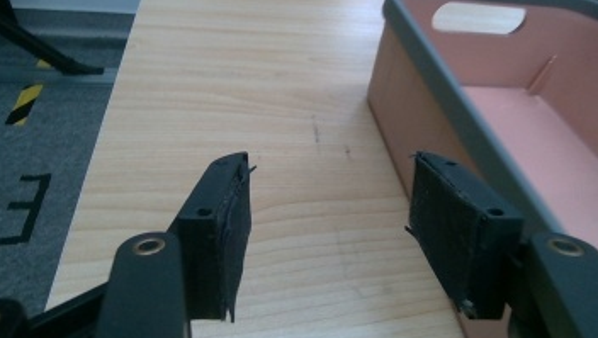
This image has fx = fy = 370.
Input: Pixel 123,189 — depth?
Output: 22.0 cm
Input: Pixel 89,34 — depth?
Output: 126.8 cm
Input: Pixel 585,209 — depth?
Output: 25.8 cm
